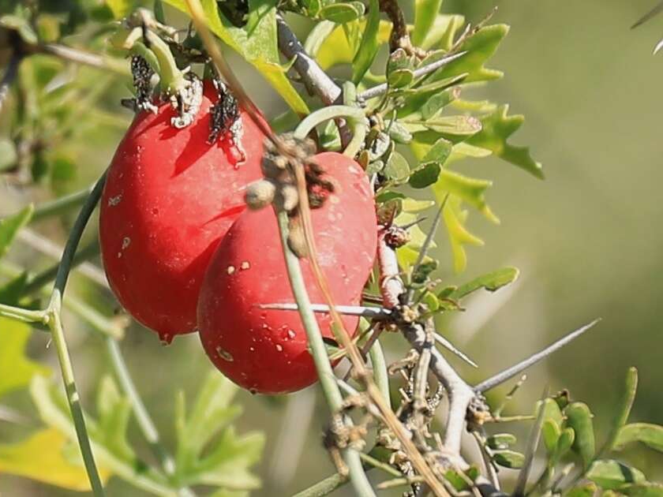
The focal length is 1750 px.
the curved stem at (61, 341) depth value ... 33 centimetres.
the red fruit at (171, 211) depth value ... 32 centimetres.
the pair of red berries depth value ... 31 centimetres.
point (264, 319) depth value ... 30 centimetres.
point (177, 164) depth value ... 32 centimetres.
